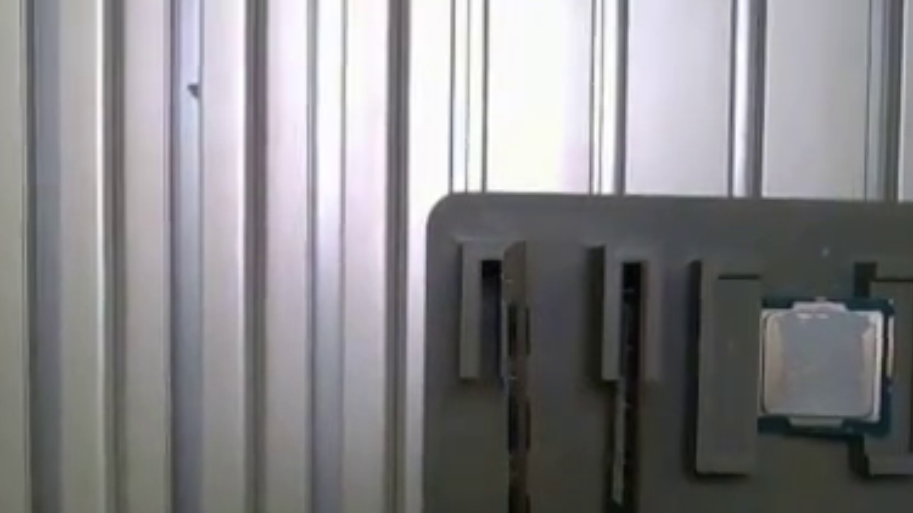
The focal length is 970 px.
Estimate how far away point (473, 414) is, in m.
0.26
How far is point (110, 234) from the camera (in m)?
0.27
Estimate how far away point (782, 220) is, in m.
0.26
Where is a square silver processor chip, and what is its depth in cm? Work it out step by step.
Location: (821, 348)
Endpoints: (825, 300), (825, 426)
Span in pixels = 426 - 300 = 126 px
True span ≈ 3.4 cm
Depth = focal length · true span / span in pixels = 970 · 3.4 / 126 = 26.2 cm
